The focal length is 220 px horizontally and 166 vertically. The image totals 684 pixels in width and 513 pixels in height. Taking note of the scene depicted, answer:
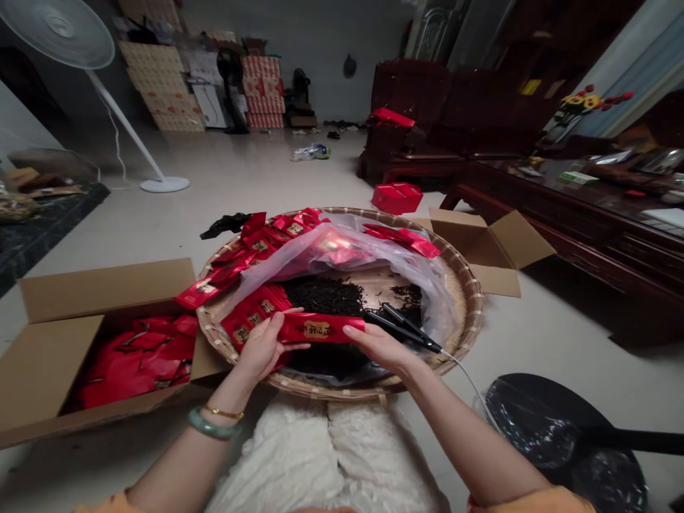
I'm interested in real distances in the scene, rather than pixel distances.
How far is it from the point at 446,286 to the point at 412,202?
1.269m

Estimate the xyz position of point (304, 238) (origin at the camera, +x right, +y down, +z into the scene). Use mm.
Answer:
(-70, -44, 419)

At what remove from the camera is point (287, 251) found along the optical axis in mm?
433

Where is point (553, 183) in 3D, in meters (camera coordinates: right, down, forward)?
(2.244, -1.025, 2.381)

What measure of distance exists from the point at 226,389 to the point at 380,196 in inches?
65.39

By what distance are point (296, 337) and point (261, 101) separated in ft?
16.456

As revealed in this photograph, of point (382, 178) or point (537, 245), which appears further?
point (382, 178)

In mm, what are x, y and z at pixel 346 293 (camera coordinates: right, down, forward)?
(12, 115, 521)

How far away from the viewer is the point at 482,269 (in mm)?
802

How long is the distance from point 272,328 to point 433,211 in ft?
3.775

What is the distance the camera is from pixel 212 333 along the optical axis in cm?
43.1

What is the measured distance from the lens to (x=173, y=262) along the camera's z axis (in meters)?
0.627

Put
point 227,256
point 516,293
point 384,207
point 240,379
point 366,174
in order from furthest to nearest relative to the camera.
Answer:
1. point 366,174
2. point 384,207
3. point 516,293
4. point 227,256
5. point 240,379

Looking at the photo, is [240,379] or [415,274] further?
[415,274]

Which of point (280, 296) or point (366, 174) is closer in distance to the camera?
point (280, 296)

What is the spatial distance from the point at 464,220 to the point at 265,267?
1117 millimetres

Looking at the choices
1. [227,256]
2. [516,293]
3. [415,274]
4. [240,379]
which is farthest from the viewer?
[516,293]

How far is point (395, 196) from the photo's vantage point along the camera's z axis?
1579mm

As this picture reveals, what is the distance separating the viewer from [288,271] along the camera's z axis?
50.6 cm

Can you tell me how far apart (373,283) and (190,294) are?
1.401ft

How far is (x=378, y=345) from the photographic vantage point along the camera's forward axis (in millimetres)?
319

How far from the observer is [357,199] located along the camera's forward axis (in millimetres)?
1780

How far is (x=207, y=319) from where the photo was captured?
1.518 feet
